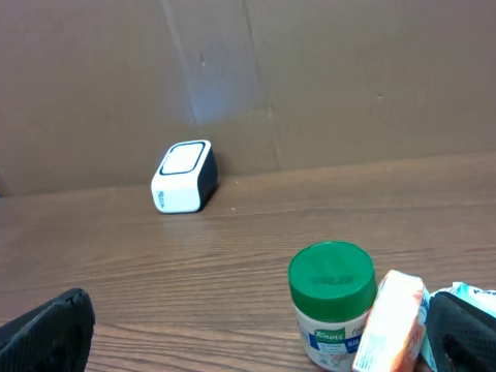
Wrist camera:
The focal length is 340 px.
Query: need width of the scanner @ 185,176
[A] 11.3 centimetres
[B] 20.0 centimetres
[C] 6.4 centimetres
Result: [A]
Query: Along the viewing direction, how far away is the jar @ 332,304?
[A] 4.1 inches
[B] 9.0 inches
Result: [B]
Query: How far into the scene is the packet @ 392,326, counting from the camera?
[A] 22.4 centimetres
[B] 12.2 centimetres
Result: [A]
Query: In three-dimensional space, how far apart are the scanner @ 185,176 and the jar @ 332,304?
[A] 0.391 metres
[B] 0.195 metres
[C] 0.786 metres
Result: [A]
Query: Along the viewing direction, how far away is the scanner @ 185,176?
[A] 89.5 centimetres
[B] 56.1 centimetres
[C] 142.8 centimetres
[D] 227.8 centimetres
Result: [B]
